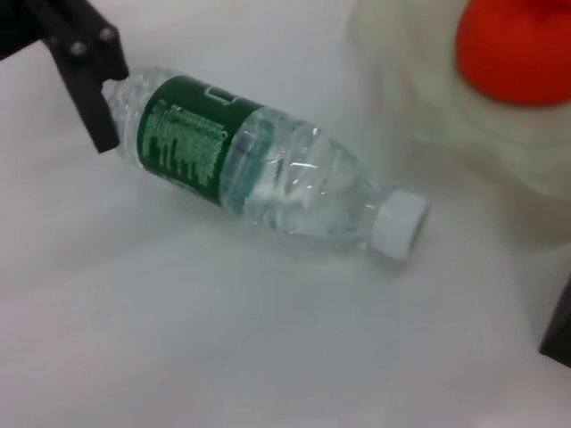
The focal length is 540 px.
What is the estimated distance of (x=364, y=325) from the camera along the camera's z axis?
0.273 meters

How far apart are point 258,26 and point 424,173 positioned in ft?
0.566

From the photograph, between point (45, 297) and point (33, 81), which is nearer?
point (45, 297)

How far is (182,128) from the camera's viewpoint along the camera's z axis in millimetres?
275

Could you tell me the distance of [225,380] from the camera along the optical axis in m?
0.267

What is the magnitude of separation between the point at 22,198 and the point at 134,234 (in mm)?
81

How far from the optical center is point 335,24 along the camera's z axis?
390mm

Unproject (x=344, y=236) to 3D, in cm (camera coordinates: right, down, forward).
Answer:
(2.7, 1.1, 27.7)

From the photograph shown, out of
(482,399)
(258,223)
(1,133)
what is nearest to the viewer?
(482,399)

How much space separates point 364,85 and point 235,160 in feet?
0.436

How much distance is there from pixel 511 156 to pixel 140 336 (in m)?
0.230

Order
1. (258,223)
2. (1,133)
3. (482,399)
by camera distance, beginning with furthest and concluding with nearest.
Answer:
(1,133)
(258,223)
(482,399)

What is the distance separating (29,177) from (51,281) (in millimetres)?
79

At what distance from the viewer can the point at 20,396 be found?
0.897ft

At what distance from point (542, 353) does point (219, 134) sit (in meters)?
0.187

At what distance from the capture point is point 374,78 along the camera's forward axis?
0.360 m

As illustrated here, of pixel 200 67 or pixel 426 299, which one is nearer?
pixel 426 299

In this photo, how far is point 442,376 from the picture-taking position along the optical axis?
0.257 m

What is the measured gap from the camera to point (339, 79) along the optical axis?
0.362m

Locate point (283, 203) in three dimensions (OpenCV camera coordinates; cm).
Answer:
(-0.4, -0.6, 26.8)

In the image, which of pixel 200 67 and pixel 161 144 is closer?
pixel 161 144

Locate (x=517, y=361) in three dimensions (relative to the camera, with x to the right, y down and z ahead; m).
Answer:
(0.107, 0.069, 0.257)

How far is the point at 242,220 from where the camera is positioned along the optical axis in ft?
1.028
